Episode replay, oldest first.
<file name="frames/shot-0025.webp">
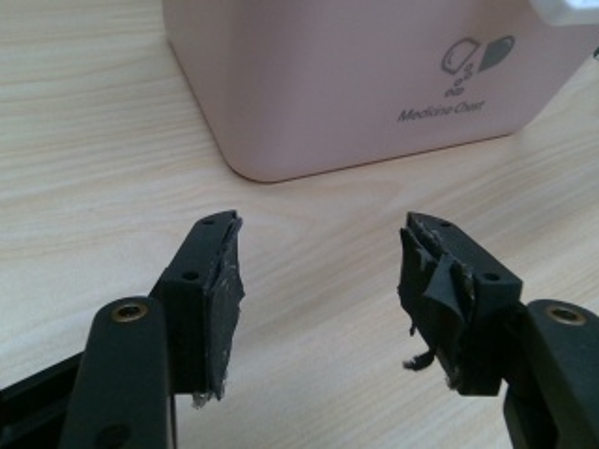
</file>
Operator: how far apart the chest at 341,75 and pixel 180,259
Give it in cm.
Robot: About 10.6 centimeters
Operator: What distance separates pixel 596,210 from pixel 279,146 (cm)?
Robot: About 19.5 centimeters
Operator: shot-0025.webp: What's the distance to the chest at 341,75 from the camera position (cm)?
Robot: About 15.6 centimeters
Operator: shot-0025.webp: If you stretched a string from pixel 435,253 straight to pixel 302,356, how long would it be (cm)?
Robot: About 7.8 centimeters
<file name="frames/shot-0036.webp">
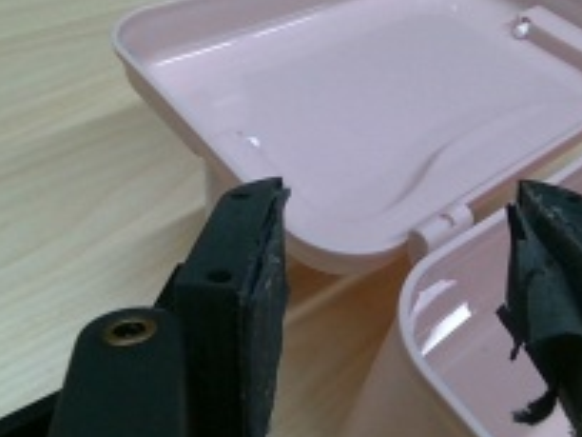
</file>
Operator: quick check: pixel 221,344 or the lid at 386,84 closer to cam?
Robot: Pixel 221,344
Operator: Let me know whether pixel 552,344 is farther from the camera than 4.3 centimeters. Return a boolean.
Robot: True
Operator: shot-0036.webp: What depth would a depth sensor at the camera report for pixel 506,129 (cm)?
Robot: About 24.2 centimeters
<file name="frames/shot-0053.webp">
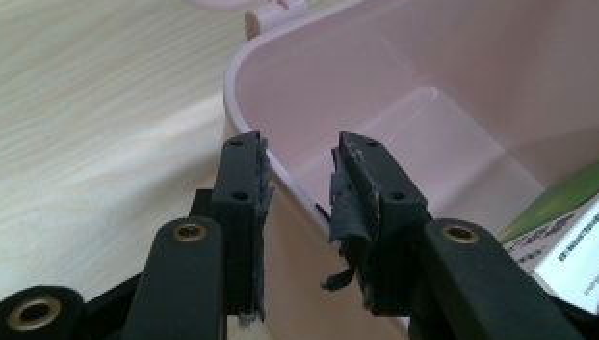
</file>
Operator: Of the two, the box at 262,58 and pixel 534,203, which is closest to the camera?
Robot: The box at 262,58
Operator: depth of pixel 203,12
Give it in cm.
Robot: About 29.6 centimeters
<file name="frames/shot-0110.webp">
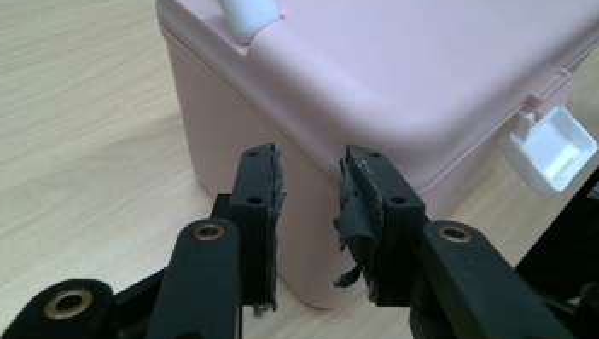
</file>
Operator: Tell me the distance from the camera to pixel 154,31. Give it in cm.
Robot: About 39.0 centimeters
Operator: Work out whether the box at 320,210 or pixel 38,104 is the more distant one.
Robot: Pixel 38,104
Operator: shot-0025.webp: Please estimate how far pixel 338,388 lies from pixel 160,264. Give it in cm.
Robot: About 8.3 centimeters
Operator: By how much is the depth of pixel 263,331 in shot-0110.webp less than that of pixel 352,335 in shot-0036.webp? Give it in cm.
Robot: 8.8 centimeters
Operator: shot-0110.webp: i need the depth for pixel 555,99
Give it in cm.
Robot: About 16.1 centimeters
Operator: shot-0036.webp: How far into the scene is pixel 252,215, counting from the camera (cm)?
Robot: About 9.3 centimeters
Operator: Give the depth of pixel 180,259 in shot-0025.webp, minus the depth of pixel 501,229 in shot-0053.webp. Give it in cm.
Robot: -18.6 centimeters
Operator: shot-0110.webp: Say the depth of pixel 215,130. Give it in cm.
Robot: About 19.0 centimeters
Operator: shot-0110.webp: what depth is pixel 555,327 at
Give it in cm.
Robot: About 5.2 centimeters
